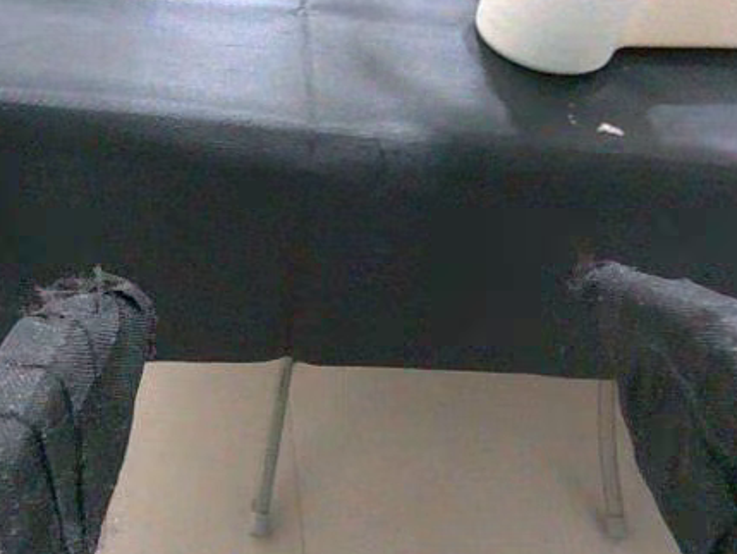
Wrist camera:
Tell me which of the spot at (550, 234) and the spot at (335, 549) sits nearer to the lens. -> The spot at (550, 234) is in front.
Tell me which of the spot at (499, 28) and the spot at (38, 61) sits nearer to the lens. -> The spot at (38, 61) is in front.
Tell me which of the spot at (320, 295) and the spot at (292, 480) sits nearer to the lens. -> The spot at (320, 295) is in front.
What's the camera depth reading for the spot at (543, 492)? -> Maybe 87.4 cm.
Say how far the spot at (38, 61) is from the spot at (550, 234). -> It's about 17.1 cm.
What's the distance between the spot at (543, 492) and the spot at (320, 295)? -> Roughly 72.1 cm.
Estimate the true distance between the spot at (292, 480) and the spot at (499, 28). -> 67.8 cm
